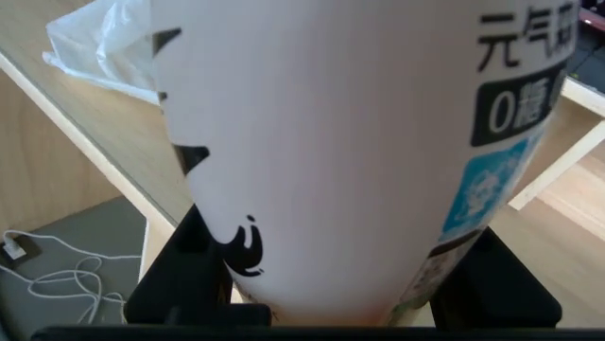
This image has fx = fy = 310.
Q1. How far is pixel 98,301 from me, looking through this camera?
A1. roughly 1021 millimetres

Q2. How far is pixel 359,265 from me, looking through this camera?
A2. roughly 62 millimetres

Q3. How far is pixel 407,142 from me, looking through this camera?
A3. roughly 48 millimetres

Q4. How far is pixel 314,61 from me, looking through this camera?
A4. roughly 44 millimetres

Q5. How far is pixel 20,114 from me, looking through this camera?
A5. roughly 828 millimetres

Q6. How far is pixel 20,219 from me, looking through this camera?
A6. roughly 1020 millimetres

